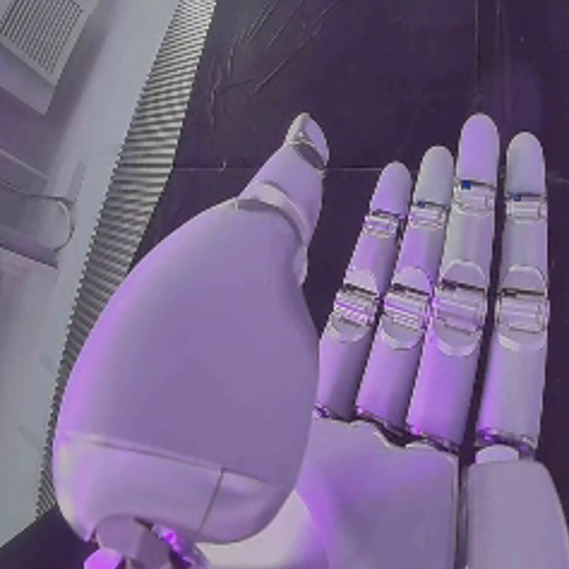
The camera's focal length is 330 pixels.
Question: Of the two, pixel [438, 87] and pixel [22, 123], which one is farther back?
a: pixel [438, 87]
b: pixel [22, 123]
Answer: b

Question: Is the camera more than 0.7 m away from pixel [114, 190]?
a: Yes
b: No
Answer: a

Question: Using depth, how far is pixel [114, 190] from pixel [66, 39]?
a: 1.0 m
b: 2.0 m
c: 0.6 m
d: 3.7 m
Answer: a

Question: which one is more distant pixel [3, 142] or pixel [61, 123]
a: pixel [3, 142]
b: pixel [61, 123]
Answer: b

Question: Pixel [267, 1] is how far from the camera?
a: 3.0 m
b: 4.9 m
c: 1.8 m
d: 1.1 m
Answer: d

